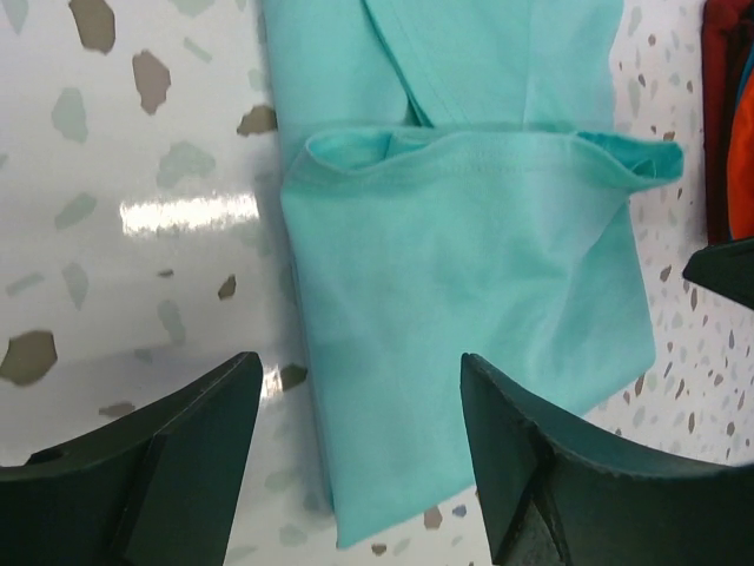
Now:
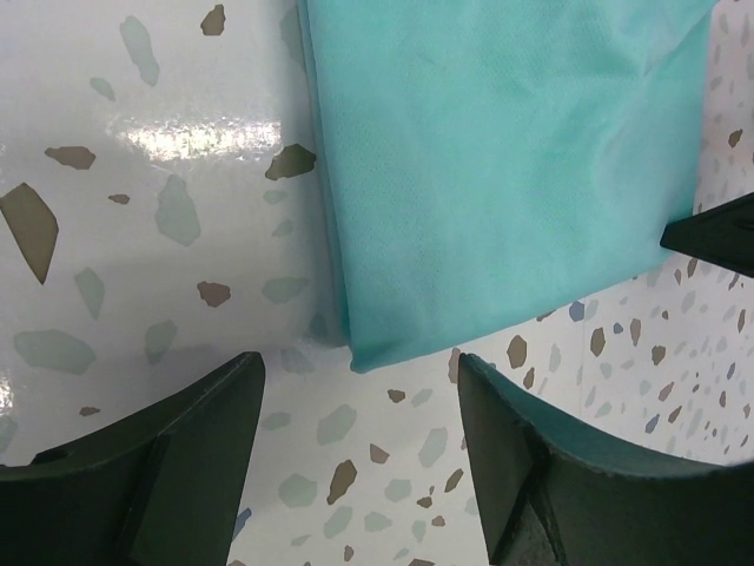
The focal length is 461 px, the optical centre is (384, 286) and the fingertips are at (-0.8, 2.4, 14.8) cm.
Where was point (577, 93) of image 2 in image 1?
[516, 294]
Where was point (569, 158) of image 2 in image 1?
[517, 342]
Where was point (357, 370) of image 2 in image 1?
[341, 548]
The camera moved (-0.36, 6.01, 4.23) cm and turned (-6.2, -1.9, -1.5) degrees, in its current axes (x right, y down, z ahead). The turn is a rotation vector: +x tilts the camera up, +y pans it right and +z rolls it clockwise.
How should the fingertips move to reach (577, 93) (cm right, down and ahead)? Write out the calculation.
In image 1: (516, 294)
Lens distortion: small
Without the rotation = (516, 294) rotated by (6.2, 1.9, 1.5) degrees = (534, 248)
Shift in y = 248 - 93 = 155 px
Pixels from centre = 248 - 286 = -38 px
Depth = (focal length · move down - pixels from centre · move ahead) / shift = (461 · 6.01 - (-38) · 4.23) / 155 = (2770.61 - (-160.74)) / 155 = 2931.35 / 155 = 18.9 cm
Right of the camera = (x - centre x) · depth / focal length = (577 - 384) · 18.9 / 461 = 7.9 cm
Down from the camera = (y - centre y) · depth / focal length = (93 - 286) · 18.9 / 461 = -7.9 cm
Offset = (right, down, depth) - fingertips = (7.9, -7.9, 18.9) - (-0.8, 2.4, 14.8) = (8.7, -10.3, 4.1) cm
Between the fingers? no
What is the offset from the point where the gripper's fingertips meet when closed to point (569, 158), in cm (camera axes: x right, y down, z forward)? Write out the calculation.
In image 1: (517, 342)
Lens distortion: small
Without the rotation = (517, 342) rotated by (6.2, 1.9, 1.5) degrees = (532, 296)
Shift in y = 296 - 158 = 138 px
Pixels from centre = 296 - 286 = 10 px
Depth = (focal length · move down - pixels from centre · move ahead) / shift = (461 · 6.01 - 10 · 4.23) / 138 = (2770.61 - 42.3) / 138 = 2728.31 / 138 = 19.8 cm
Right of the camera = (x - centre x) · depth / focal length = (569 - 384) · 19.8 / 461 = 7.9 cm
Down from the camera = (y - centre y) · depth / focal length = (158 - 286) · 19.8 / 461 = -5.5 cm
Offset = (right, down, depth) - fingertips = (7.9, -5.5, 19.8) - (-0.8, 2.4, 14.8) = (8.7, -7.9, 5.0) cm
Between the fingers? no
